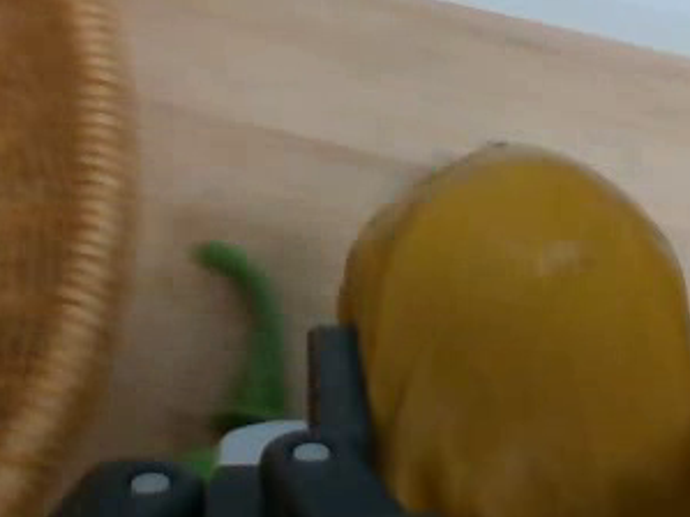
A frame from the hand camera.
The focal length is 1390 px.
[request] Taking 8 inches as the threshold, is the point at (47,33) beyond it from the camera? Answer yes or no.
[reply] yes
[request] Camera distance of the point at (308,38)?
[reply] 13.9 inches
[request] Relative to the camera, is the point at (601,414) nearer than the point at (331,1)? Answer yes or no.
[reply] yes
[request] Range to the point at (681,508)?
[reply] 6.2 inches
[request] What depth would a depth sensor at the camera report for the point at (165,128)?
[reply] 13.7 inches
